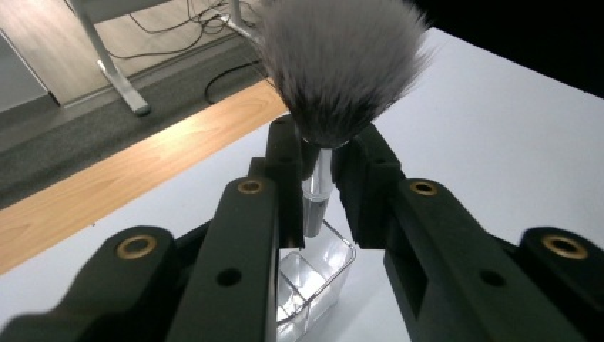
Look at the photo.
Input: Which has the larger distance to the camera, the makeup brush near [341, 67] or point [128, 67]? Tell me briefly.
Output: My answer is point [128, 67].
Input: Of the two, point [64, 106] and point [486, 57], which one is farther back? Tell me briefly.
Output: Probably point [64, 106].
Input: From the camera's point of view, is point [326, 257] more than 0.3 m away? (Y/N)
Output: N
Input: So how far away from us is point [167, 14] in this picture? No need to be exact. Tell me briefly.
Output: I'd say 2.0 m.
